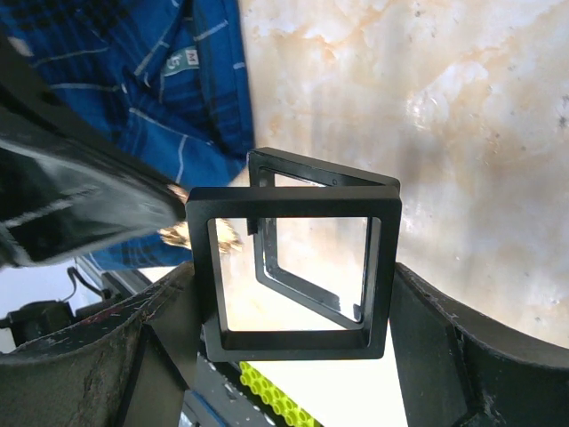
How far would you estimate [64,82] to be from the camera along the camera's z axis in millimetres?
304

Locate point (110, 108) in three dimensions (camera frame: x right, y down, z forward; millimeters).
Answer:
(-143, -86, 324)

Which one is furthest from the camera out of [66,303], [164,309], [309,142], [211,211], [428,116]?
[66,303]

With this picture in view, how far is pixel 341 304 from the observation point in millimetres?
159

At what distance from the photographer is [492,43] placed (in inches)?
5.51

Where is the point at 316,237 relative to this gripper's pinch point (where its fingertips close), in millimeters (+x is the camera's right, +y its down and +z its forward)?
(15, -7, 90)

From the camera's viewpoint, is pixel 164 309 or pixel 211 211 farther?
pixel 211 211

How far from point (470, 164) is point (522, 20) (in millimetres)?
55

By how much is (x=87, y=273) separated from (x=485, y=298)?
669 mm

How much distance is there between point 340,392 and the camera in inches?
9.95

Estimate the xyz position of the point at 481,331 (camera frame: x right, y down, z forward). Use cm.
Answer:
(4.2, 2.5, 7.9)

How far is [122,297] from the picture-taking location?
1.907ft

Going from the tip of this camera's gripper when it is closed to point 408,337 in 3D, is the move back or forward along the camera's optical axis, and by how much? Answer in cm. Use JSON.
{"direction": "back", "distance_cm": 4.0}

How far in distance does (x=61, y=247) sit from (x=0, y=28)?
0.099 meters

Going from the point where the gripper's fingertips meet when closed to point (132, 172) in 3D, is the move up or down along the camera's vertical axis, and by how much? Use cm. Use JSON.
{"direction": "up", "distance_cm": 3.9}

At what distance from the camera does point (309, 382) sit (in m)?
0.278

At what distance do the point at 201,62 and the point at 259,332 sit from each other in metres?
0.202

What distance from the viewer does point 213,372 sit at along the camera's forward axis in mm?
399

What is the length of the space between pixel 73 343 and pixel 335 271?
0.174 meters

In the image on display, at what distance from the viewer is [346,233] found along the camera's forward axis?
218 mm

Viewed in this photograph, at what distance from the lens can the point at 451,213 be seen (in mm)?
167

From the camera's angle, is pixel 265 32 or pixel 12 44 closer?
pixel 12 44

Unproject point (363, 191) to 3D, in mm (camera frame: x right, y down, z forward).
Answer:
(25, -7, 122)

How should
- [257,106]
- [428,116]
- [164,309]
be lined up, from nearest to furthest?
[164,309]
[428,116]
[257,106]

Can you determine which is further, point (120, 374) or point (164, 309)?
point (164, 309)

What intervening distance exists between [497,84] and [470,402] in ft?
0.398

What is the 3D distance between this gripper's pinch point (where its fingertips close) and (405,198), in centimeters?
7.0
